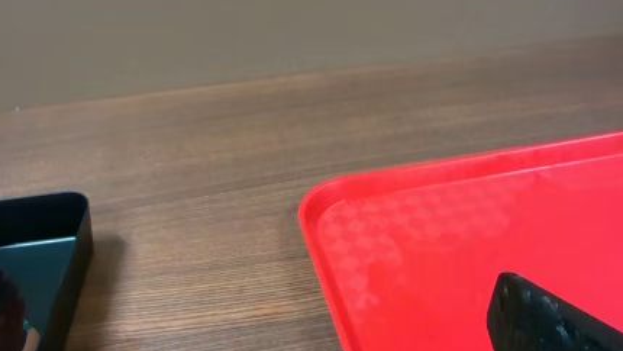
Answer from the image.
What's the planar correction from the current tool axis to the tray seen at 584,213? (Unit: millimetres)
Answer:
Right by 242 mm and down by 132 mm
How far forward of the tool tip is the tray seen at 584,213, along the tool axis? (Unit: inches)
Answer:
~8.3 in
